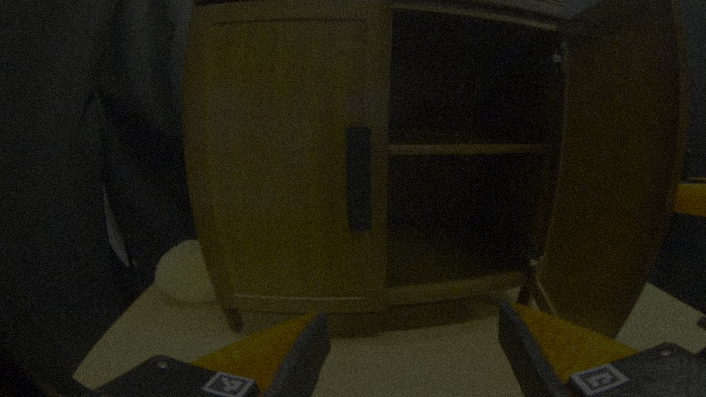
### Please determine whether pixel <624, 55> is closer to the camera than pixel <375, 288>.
Yes.

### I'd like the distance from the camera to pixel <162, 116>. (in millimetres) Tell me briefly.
Seen from the camera, pixel <162, 116> lies at a depth of 831 mm.

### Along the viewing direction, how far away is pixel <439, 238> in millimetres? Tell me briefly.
Pixel <439, 238> lies at roughly 789 mm from the camera.

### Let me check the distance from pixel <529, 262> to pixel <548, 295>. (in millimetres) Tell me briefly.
In the real scene, pixel <529, 262> and pixel <548, 295> are separated by 95 mm, point to point.

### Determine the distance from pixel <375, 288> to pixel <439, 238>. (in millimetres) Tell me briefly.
The real-world distance between pixel <375, 288> and pixel <439, 238> is approximately 334 mm.

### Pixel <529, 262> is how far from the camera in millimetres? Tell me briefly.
The camera is separated from pixel <529, 262> by 536 mm.

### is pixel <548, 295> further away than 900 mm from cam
No.

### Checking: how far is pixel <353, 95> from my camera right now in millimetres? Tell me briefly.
The range from the camera to pixel <353, 95> is 405 mm.

